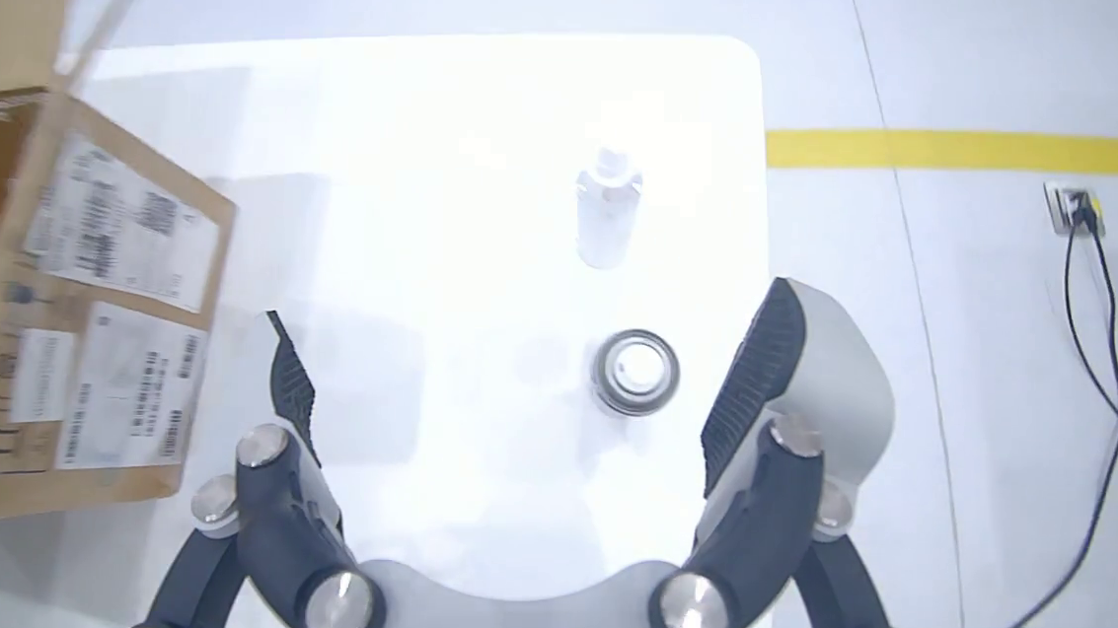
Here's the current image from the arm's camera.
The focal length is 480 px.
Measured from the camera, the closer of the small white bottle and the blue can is the blue can.
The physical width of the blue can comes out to 1.7in.
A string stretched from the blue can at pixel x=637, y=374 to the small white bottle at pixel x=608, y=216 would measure 3.8in.
